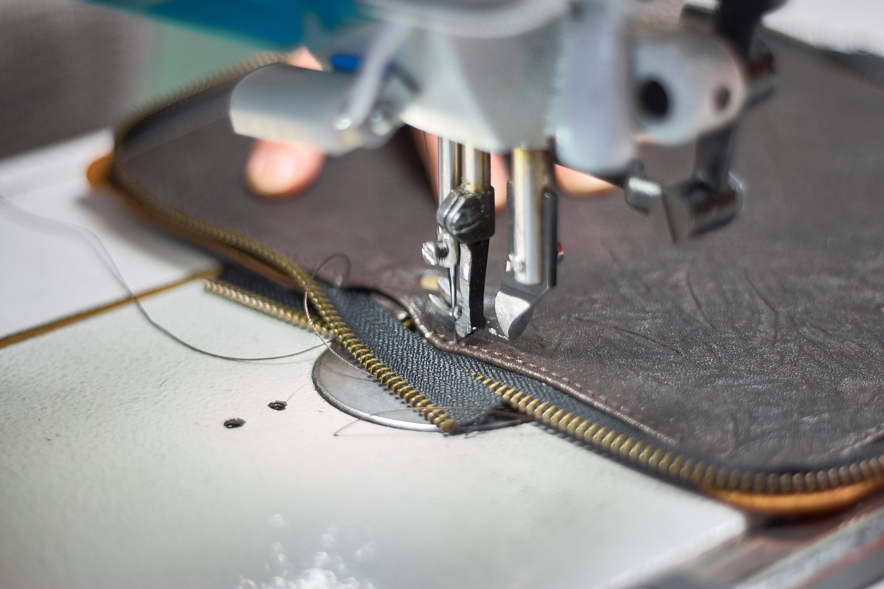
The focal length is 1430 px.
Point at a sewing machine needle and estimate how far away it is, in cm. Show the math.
Position in the image: (453, 299)
Edge pixels: (453, 266), (454, 343)
Apparent size = √((454 - 453)² + (343 - 266)²) = 77 px
Actual size ≈ 1.7 cm
Distance = focal length × actual size / apparent size = 1430 × 1.7 / 77 = 31.6 cm
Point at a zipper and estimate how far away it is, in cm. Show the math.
Position in the image: (262, 253)
Edge pixels: (135, 117), (440, 430)
Apparent size = √((440 - 135)² + (430 - 117)²) = 437 px
Actual size ≈ 11.7 cm
Distance = focal length × actual size / apparent size = 1430 × 11.7 / 437 = 38.3 cm
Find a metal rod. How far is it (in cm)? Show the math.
Position in the image: (529, 213)
Edge pixels: (526, 283), (531, 149)
Apparent size = √((531 - 526)² + (283 - 149)²) = 134 px
Actual size ≈ 2.8 cm
Distance = focal length × actual size / apparent size = 1430 × 2.8 / 134 = 29.9 cm
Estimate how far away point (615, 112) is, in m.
0.269
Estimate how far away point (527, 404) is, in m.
0.305
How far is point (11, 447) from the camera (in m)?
0.308
